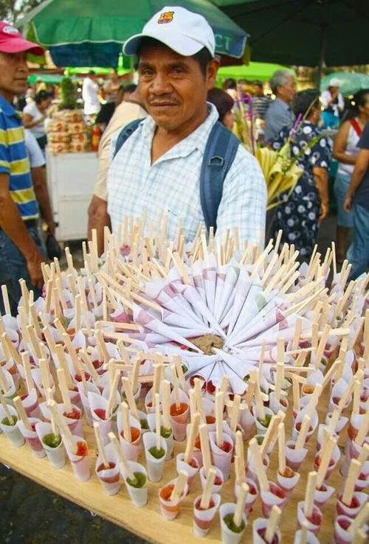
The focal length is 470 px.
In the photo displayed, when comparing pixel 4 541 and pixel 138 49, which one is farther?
pixel 4 541

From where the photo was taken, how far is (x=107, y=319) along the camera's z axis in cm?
109

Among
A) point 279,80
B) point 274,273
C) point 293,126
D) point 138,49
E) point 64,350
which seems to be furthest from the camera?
point 279,80

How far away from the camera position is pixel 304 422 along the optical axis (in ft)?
2.46

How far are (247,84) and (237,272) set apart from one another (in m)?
12.3

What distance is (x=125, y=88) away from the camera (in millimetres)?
5055

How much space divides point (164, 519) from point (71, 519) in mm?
1595

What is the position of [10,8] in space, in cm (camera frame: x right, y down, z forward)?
(-763, -1159, 2056)

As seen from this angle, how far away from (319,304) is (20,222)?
70.4 inches

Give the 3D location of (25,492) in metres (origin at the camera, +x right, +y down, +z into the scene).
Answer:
(-0.77, 1.07, 2.26)

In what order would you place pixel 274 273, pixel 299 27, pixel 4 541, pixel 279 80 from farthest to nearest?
pixel 299 27 > pixel 279 80 > pixel 4 541 > pixel 274 273

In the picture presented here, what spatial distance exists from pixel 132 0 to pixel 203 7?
67 centimetres

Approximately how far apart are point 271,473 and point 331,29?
7.64m

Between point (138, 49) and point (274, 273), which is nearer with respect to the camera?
point (274, 273)

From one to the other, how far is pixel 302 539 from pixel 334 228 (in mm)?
6068

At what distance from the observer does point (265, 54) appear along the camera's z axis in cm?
740

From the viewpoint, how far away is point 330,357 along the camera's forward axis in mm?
1090

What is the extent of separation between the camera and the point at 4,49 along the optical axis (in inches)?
90.4

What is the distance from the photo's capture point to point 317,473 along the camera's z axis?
2.41 ft

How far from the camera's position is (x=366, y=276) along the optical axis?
4.01 ft

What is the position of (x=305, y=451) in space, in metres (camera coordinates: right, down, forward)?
(0.20, 0.30, 0.79)

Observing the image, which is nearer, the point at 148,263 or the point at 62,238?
the point at 148,263

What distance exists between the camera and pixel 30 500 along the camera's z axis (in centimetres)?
222
